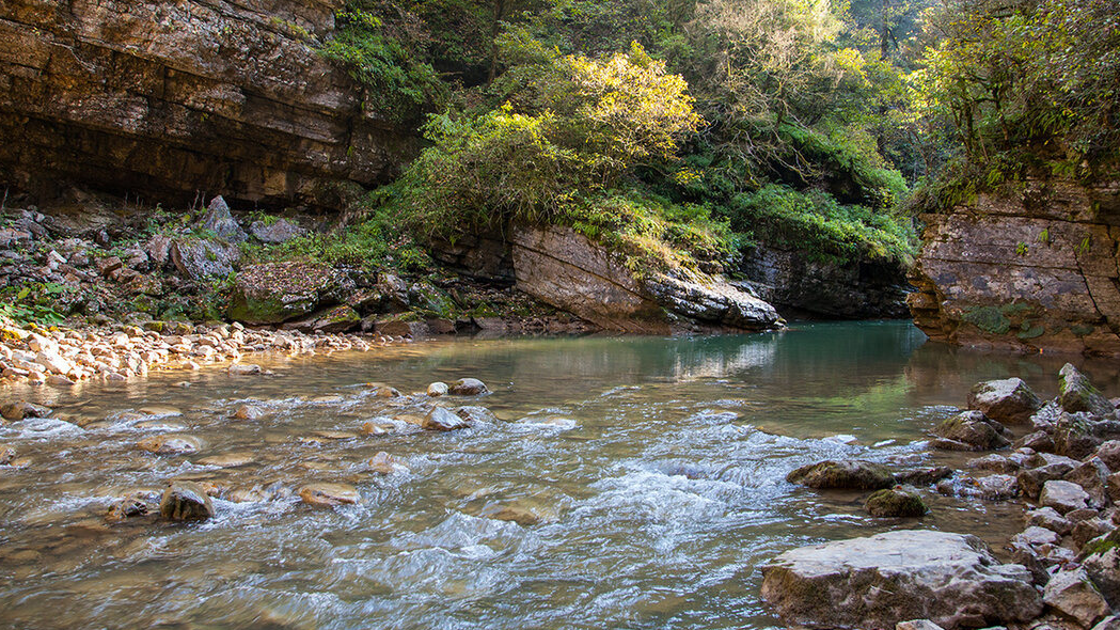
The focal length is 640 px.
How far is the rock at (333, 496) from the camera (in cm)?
400.4
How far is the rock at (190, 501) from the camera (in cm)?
369.1
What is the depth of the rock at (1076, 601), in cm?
250.2
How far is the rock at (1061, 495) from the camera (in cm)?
369.9
